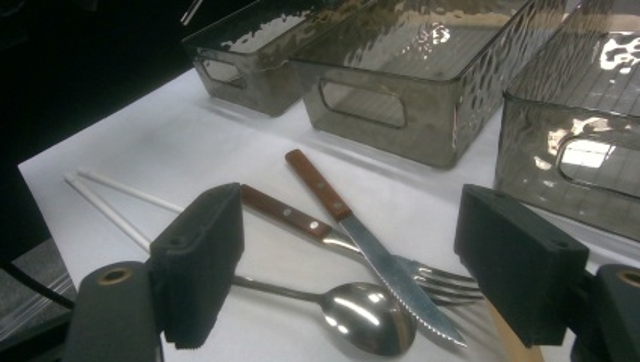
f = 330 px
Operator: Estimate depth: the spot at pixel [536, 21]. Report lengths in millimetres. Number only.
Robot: 280
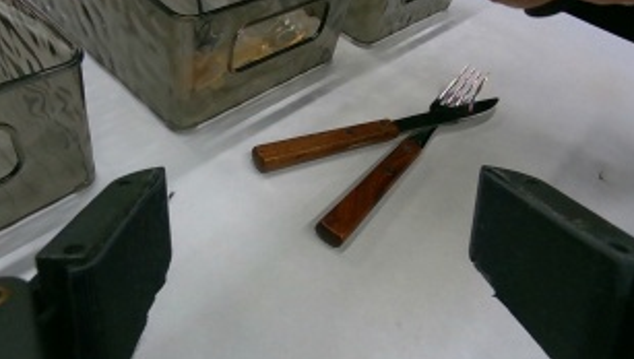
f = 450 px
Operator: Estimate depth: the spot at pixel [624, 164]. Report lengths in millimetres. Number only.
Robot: 345
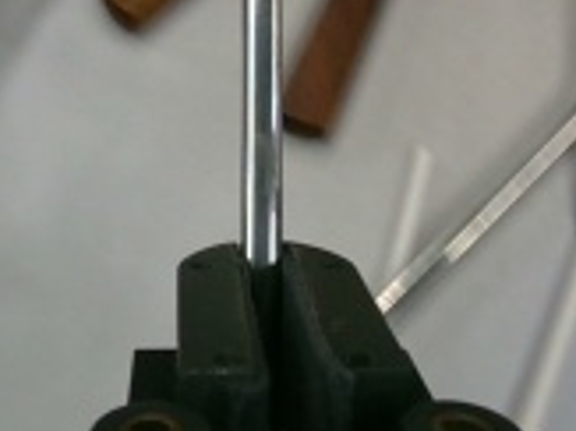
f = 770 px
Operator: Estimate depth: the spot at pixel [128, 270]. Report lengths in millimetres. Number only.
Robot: 196
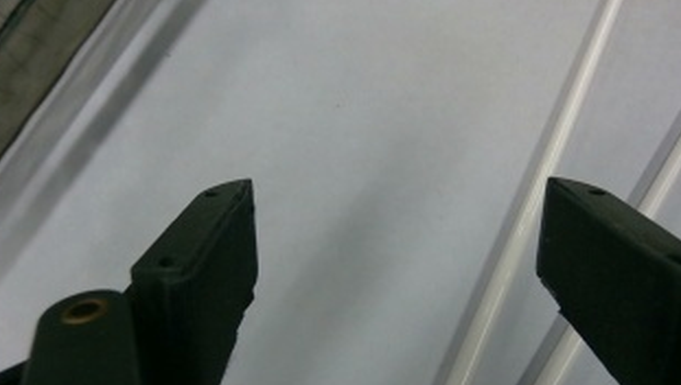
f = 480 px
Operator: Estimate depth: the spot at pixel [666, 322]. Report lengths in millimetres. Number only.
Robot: 66
